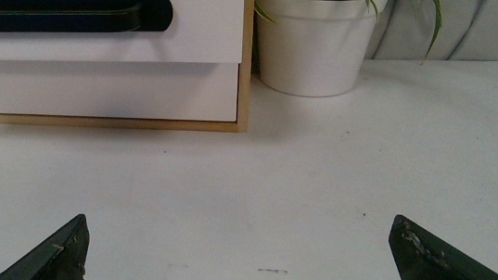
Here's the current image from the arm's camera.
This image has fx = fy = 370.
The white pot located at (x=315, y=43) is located 42 centimeters from the end effector's fingertips.
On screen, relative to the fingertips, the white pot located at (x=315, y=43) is higher.
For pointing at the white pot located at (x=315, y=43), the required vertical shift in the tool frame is down.
